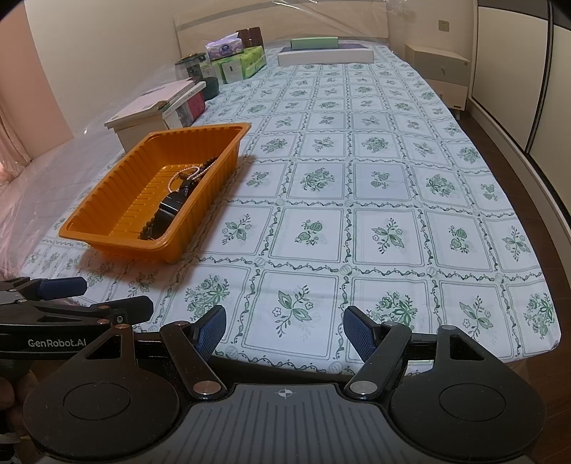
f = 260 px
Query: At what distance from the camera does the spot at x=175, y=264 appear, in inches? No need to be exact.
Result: 12
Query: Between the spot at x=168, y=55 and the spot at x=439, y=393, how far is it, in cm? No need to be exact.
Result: 234
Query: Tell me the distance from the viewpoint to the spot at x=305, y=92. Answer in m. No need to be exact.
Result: 0.63
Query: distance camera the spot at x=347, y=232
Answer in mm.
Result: 296
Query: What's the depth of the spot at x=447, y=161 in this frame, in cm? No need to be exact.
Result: 36
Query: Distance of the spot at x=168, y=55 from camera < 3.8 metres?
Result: Yep.
